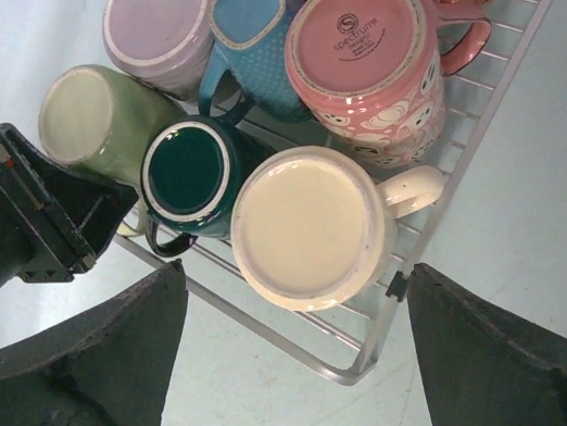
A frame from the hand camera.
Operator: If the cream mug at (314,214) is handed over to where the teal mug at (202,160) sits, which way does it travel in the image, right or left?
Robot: Left.
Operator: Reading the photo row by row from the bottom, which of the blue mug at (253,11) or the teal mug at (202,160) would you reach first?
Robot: The teal mug.
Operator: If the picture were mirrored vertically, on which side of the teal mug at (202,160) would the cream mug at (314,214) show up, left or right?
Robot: Right.
